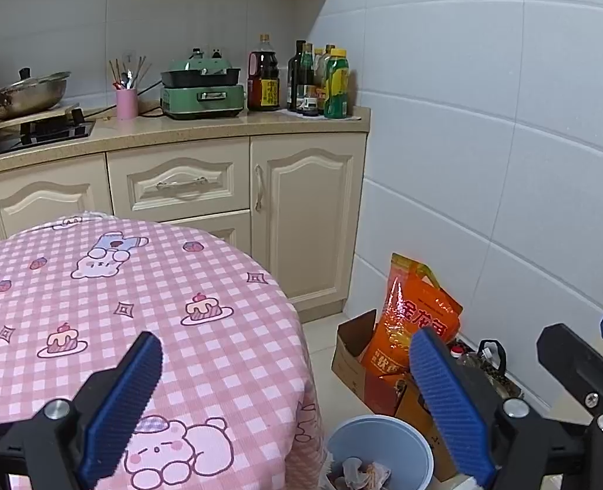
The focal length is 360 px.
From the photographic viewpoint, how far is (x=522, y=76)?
2.082 feet

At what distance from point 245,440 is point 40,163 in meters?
0.88

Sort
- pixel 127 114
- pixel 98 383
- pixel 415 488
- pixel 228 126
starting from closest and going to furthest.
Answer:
pixel 98 383 < pixel 415 488 < pixel 228 126 < pixel 127 114

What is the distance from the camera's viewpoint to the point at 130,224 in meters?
0.54

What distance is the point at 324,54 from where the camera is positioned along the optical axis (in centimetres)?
110.0

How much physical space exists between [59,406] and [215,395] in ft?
0.71

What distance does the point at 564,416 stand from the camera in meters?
0.55

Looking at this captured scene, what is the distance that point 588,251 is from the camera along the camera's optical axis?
22.93 inches

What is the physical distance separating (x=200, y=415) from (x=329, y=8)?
1412 mm

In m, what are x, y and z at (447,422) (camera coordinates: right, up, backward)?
(0.040, -0.048, -0.084)

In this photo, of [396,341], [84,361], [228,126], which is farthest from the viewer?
[396,341]

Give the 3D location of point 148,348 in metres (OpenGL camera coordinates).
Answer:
(-0.045, -0.031, -0.098)

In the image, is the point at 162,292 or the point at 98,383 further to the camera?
the point at 162,292

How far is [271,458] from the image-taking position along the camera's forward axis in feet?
0.71

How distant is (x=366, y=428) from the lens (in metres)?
0.76

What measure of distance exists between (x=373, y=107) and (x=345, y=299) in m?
0.77

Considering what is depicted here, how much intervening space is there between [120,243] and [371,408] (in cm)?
91.7

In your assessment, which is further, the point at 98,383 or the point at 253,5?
the point at 253,5

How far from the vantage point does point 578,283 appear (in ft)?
2.01

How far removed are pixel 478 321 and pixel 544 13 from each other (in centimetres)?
79.1

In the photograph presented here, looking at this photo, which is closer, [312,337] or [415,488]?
[415,488]

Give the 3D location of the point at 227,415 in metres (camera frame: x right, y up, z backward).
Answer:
(-0.054, -0.128, -0.247)

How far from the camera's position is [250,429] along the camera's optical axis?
0.24m
